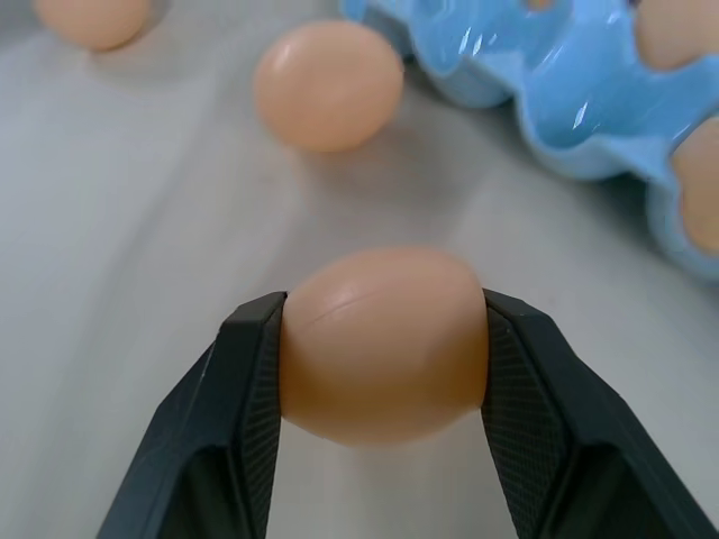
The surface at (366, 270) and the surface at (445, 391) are 2.8 cm apart.
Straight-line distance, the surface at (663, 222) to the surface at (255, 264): 12.0 cm.
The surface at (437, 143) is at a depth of 16.8 cm.
